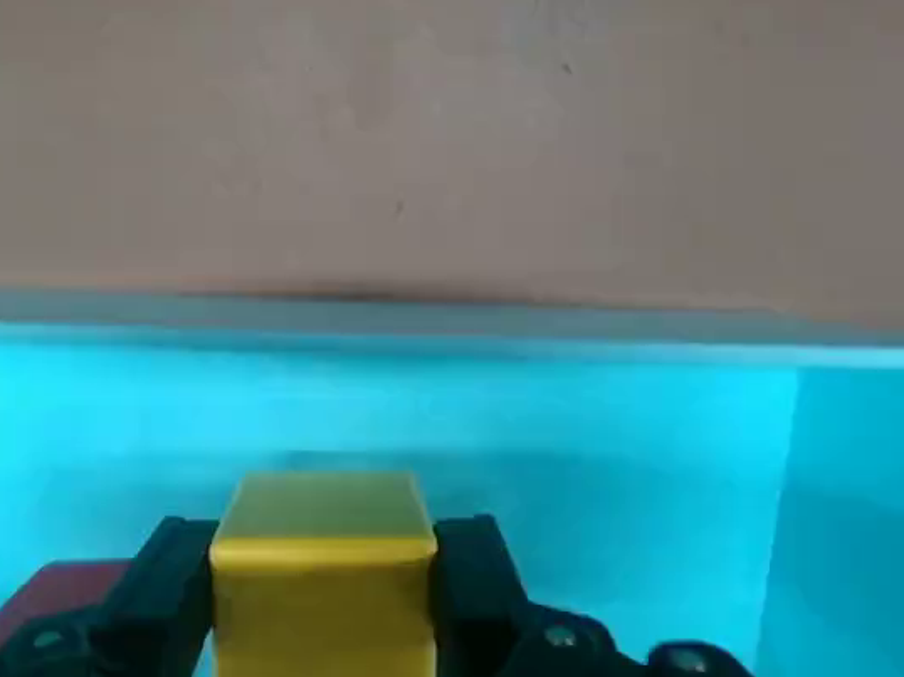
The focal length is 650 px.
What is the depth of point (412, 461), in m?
0.222
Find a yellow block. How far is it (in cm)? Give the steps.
Location: (320, 555)
Endpoints: (215, 602), (427, 602)
Size in pixels = 427 - 215 = 212 px
Physical size: about 4.1 cm
Distance = focal length * physical size / size in pixels = 650 * 4.1 / 212 = 12.6 cm
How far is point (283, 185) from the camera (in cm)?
20.6
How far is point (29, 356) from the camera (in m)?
0.219
